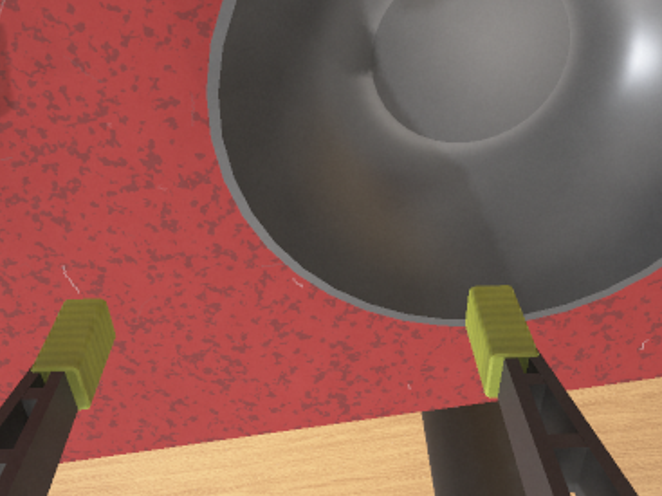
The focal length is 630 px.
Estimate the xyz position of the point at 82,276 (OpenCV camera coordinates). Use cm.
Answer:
(-9.9, 1.1, 25.1)

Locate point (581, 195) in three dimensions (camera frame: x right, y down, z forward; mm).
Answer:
(82, -18, 207)

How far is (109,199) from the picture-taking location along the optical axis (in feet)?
0.747

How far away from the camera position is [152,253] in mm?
244

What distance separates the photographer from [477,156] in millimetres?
213

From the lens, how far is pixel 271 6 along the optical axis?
0.522ft

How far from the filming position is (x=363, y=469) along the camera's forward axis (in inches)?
73.90

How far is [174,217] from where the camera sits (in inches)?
9.18

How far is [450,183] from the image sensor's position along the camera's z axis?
0.217 m

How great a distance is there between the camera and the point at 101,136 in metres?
0.211

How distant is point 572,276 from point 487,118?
0.057m

